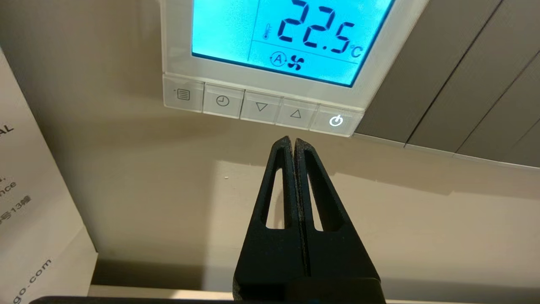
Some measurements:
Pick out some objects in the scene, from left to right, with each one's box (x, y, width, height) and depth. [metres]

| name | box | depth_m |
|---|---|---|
| white printed paper | [0, 52, 97, 252] | 0.156 |
| white digital thermostat | [161, 0, 267, 137] | 0.105 |

